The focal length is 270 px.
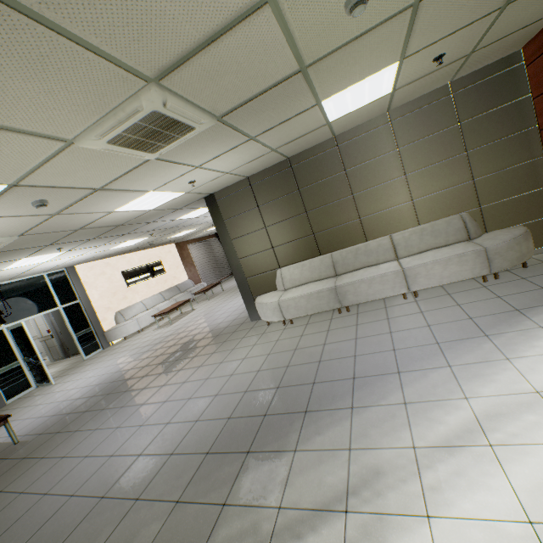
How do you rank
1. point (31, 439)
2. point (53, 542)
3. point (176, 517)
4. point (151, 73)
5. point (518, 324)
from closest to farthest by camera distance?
point (151, 73)
point (176, 517)
point (53, 542)
point (518, 324)
point (31, 439)

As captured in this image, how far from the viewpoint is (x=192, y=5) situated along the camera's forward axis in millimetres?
1554

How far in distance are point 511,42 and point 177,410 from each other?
7.06m

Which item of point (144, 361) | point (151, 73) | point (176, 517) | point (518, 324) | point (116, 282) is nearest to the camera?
point (151, 73)

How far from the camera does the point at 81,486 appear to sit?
3043mm

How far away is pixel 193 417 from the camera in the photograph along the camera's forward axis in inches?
142

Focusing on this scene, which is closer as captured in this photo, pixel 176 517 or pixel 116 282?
pixel 176 517

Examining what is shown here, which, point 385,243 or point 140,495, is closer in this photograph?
point 140,495

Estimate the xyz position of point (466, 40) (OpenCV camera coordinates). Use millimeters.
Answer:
(2325, -2761, 3242)

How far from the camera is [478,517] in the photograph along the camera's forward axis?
5.12ft

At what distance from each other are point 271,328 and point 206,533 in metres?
3.98

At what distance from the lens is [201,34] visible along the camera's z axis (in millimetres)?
1776

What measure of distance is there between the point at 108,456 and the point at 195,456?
1430 mm

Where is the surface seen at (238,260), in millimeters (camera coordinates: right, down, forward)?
(-800, -260, 6648)

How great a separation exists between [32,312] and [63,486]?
7.57m

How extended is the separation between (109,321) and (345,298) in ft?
31.7

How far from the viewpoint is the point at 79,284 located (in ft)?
32.9

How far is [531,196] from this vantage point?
4.64 m

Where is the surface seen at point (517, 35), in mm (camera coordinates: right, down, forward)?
(3290, -3165, 3637)

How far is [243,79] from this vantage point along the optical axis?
2.43 metres

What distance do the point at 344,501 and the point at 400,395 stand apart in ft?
3.79

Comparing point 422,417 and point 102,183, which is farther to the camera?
point 102,183

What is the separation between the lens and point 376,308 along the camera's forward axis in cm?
498
